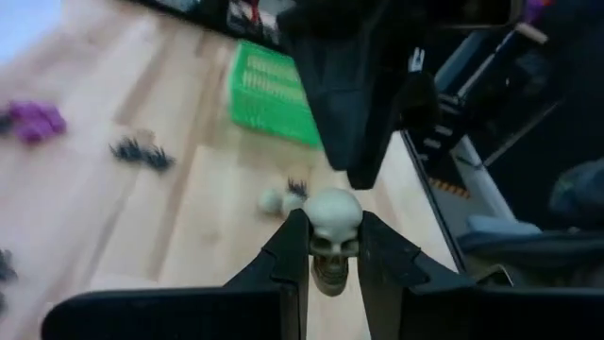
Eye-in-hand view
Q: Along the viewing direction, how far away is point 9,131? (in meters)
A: around 0.254 m
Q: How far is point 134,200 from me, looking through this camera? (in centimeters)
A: around 25.8 cm
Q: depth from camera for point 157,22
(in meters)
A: around 0.466 m
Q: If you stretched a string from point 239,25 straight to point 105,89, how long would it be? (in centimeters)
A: around 27.5 cm
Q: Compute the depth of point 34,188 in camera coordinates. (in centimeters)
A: around 23.2 cm
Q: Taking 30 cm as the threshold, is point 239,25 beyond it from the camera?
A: yes
